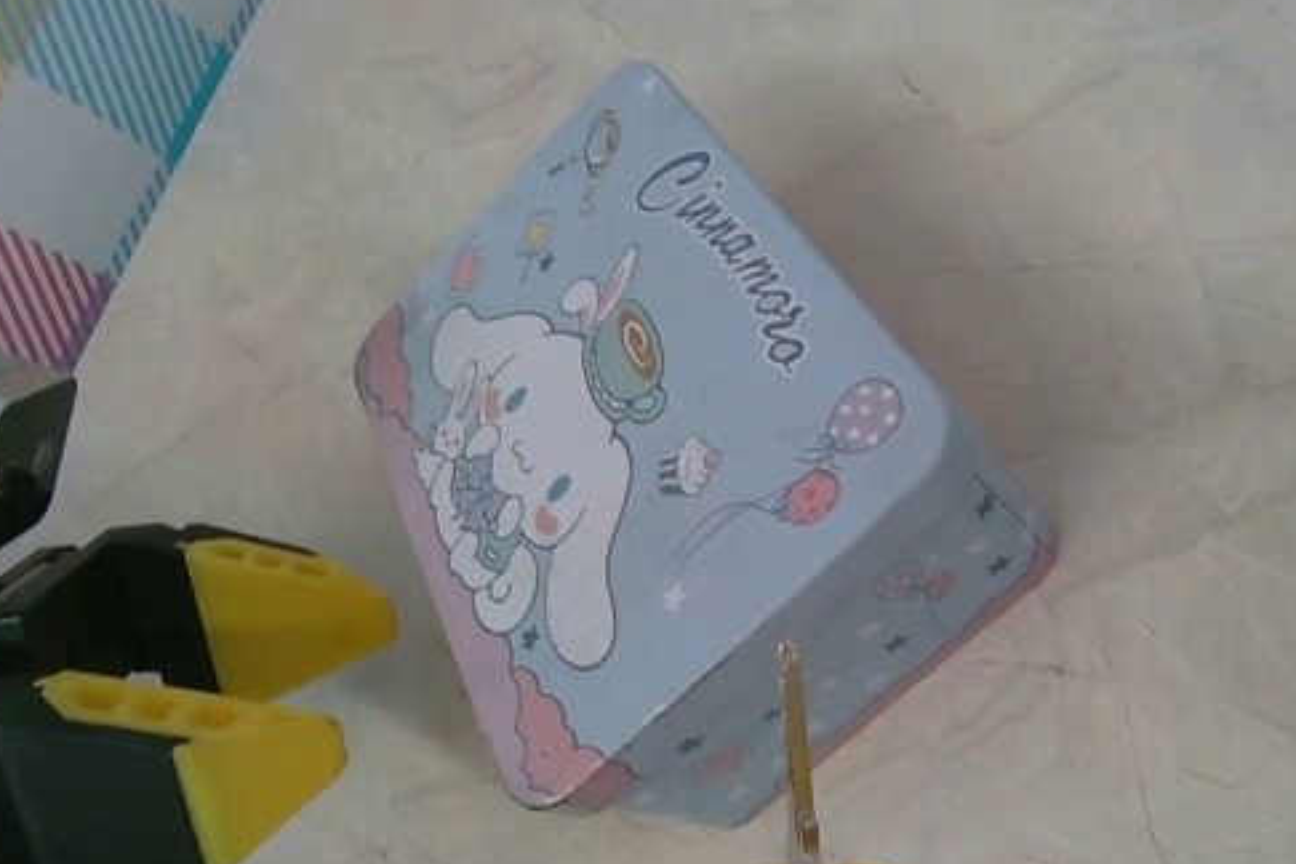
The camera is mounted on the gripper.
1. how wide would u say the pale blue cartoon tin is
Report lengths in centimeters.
12.7 centimeters
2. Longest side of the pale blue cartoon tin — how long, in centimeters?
18.0 centimeters
